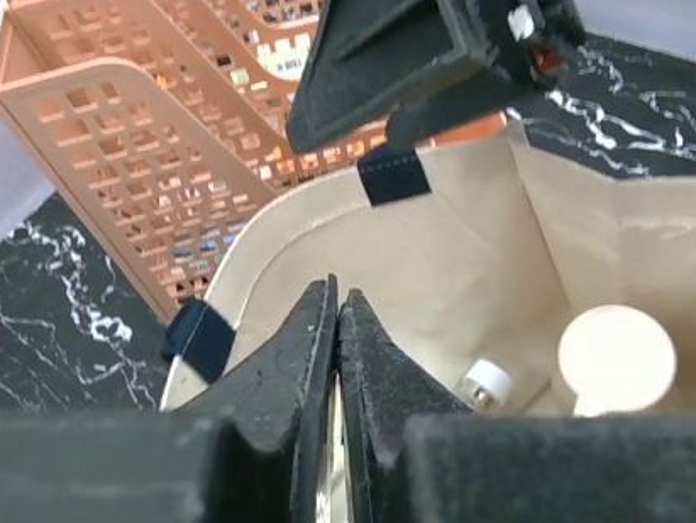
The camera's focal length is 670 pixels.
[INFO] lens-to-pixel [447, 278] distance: 17 in
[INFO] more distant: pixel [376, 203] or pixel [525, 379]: pixel [525, 379]
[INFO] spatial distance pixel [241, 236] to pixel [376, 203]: 3 in
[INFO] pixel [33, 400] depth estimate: 22 in
